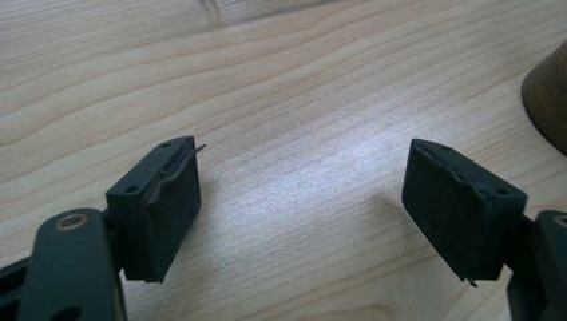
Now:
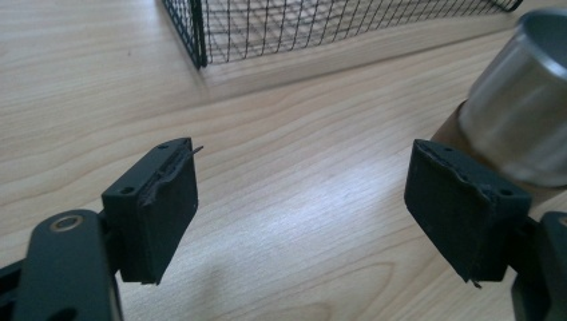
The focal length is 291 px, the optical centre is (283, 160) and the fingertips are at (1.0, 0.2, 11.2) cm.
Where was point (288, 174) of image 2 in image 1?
[327, 123]
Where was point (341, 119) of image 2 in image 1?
[399, 49]
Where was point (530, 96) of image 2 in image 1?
out of view
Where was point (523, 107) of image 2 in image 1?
out of view
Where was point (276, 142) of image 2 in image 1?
[310, 79]
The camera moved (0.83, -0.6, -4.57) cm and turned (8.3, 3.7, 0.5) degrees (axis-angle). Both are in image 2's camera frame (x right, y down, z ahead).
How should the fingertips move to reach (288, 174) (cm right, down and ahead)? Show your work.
Same point in image 1: (327, 123)
Lens distortion: small
With the camera's turn undone = (327, 123) rotated by (-8.3, -3.7, -0.5) degrees = (308, 165)
Shift in x = 308 - 288 = 20 px
Pixels from centre = 308 - 283 = 25 px
Depth = (focal length · move right - pixels from centre · move ahead) / shift = (291 · 0.83 - 25 · (-4.57)) / 20 = (241.53 - (-114.25)) / 20 = 355.78 / 20 = 17.8 cm
Right of the camera = (x - centre x) · depth / focal length = (288 - 283) · 17.8 / 291 = 0.3 cm
Down from the camera = (y - centre y) · depth / focal length = (174 - 160) · 17.8 / 291 = 0.9 cm
Offset = (right, down, depth) - fingertips = (0.3, 0.9, 17.8) - (1.0, 0.2, 11.2) = (-0.7, 0.7, 6.6) cm
Between the fingers? no
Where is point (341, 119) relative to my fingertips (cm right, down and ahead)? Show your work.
Same point in image 1: (399, 49)
Lens distortion: small
With the camera's turn undone = (399, 49) rotated by (-8.3, -3.7, -0.5) degrees = (373, 96)
Shift in x = 373 - 341 = 32 px
Pixels from centre = 373 - 283 = 90 px
Depth = (focal length · move right - pixels from centre · move ahead) / shift = (291 · 0.83 - 90 · (-4.57)) / 32 = (241.53 - (-411.3)) / 32 = 652.83 / 32 = 20.4 cm
Right of the camera = (x - centre x) · depth / focal length = (341 - 283) · 20.4 / 291 = 4.1 cm
Down from the camera = (y - centre y) · depth / focal length = (119 - 160) · 20.4 / 291 = -2.9 cm
Offset = (right, down, depth) - fingertips = (4.1, -2.9, 20.4) - (1.0, 0.2, 11.2) = (3.1, -3.1, 9.2) cm
Between the fingers? no
